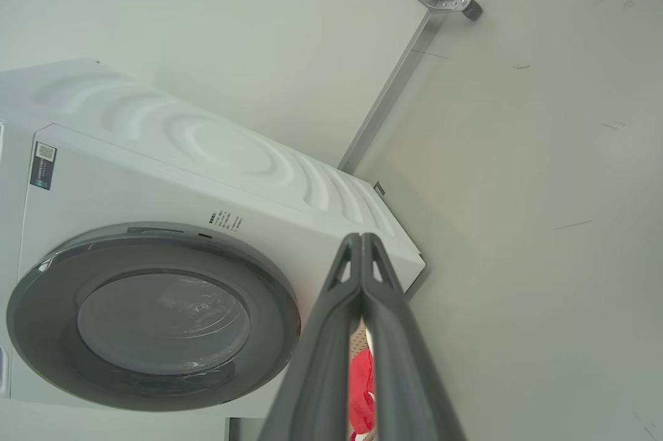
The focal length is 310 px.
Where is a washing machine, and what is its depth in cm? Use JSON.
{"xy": [147, 225], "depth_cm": 46.3}
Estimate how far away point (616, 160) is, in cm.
43.1
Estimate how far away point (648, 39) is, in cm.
43.7
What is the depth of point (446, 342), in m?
0.578
